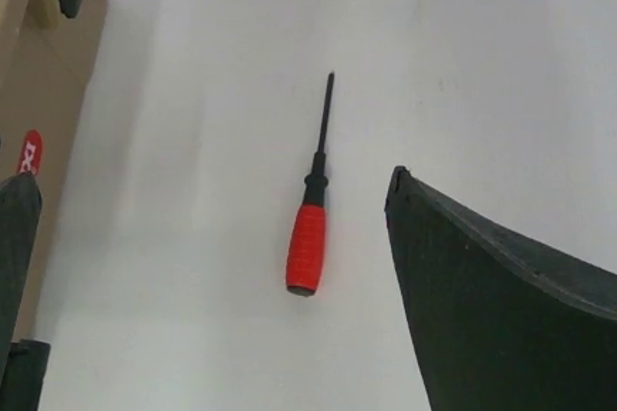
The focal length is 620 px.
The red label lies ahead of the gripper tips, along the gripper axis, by 158 mm.
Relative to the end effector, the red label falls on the left.
